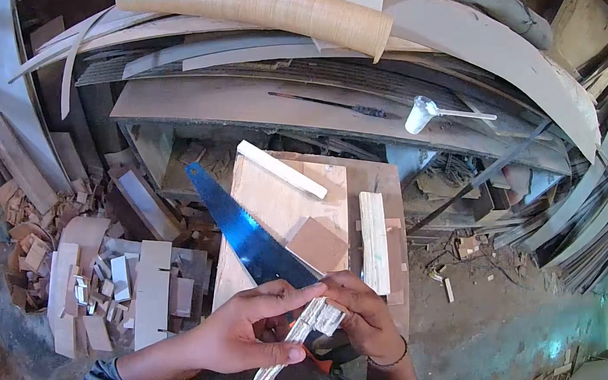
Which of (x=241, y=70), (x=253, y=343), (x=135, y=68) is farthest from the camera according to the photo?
(x=241, y=70)

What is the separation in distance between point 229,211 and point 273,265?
0.138 m

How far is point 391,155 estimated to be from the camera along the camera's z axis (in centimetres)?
108.0

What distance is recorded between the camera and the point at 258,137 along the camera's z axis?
1.016m

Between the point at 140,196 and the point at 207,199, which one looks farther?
the point at 140,196

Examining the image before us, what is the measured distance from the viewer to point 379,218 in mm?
565

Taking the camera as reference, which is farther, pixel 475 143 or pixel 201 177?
pixel 475 143

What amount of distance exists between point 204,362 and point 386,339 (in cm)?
20.1

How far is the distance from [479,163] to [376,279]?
1.071 metres

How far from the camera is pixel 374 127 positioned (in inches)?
26.42

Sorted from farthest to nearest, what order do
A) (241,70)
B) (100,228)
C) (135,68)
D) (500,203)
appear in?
(500,203) → (100,228) → (241,70) → (135,68)

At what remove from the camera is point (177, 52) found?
0.473 meters

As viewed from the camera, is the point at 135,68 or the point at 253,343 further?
the point at 135,68

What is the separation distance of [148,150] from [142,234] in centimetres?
68.6

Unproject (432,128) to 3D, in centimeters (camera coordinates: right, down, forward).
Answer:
(38.9, -17.9, 72.7)

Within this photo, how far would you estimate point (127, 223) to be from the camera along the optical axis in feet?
4.089

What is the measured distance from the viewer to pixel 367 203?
578mm

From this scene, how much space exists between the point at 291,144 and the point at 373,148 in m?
0.398

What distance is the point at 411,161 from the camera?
0.921m

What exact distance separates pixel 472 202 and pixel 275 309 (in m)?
1.235

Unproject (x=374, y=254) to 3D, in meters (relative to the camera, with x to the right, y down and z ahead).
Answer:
(0.144, 0.130, 0.524)

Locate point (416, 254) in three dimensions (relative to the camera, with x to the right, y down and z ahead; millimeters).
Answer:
(723, 410, 1572)

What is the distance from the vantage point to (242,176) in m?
0.559
